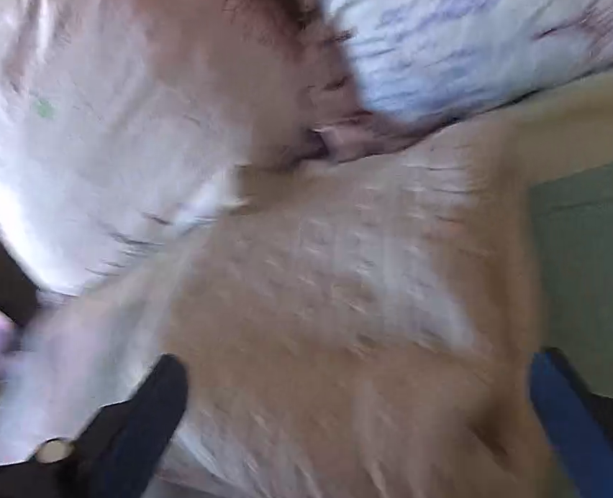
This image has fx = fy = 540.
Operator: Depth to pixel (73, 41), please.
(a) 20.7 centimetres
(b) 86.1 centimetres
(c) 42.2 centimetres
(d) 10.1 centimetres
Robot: (c)
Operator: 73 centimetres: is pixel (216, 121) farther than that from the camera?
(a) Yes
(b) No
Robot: (b)
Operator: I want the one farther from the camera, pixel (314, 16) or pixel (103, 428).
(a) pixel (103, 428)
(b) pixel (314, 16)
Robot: (b)
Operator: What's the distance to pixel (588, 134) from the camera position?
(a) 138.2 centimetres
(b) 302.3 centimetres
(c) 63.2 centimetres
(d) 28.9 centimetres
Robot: (d)
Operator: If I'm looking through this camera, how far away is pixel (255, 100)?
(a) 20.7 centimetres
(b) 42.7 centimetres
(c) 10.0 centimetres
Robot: (b)
